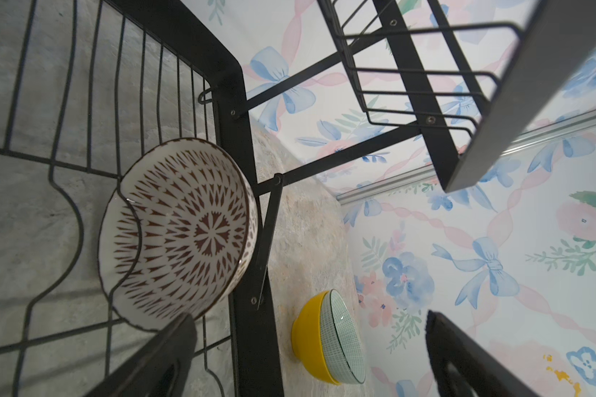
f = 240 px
Down or up in the picture: which way must the yellow bowl at pixel (306, 343) go to end up at the brown-patterned bowl at pixel (186, 191)?
up

After a forward step of 20 cm, would the gripper's fingertips sit short of the yellow bowl at pixel (306, 343)?
No

To reach the yellow bowl at pixel (306, 343), which way would the brown-patterned bowl at pixel (186, 191) need to slide across the image, right or left?
right

Does the brown-patterned bowl at pixel (186, 191) have to move farther from or closer to the camera to get to the yellow bowl at pixel (306, 343)?
farther

